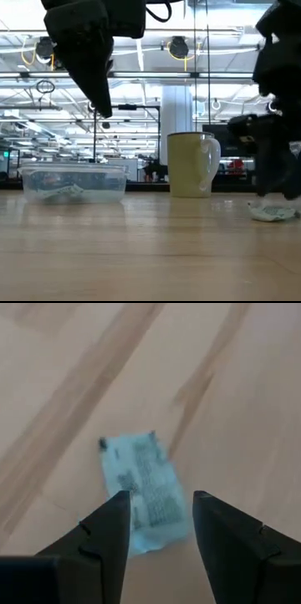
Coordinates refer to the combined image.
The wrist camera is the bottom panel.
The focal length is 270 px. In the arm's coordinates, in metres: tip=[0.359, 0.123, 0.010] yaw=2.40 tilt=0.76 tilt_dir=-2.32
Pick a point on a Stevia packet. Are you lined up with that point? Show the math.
Stevia packet: pixel (143, 488)
Spot straight below the gripper: (157, 507)
Error right in the image: about -0.007 m
Error up in the image: about 0.009 m
Image right, in the arm's axes = (cos(yaw), sin(yaw)) = (cos(2.40), sin(2.40)) = (-0.737, 0.675)
Image up, in the arm's axes = (-sin(yaw), cos(yaw)) = (-0.675, -0.737)
Move = error right * image right + error up * image up = -0.007 * (-0.737, 0.675) + 0.009 * (-0.675, -0.737) = (-0.001, -0.011) m
New position = tip + move = (0.359, 0.123) + (-0.001, -0.011) = (0.358, 0.112) m
Length of the move = sqrt((-0.001)^2 + (-0.011)^2) = 0.011 m
Lined up (within 0.02 m)? 0.011 < 0.02, so yes
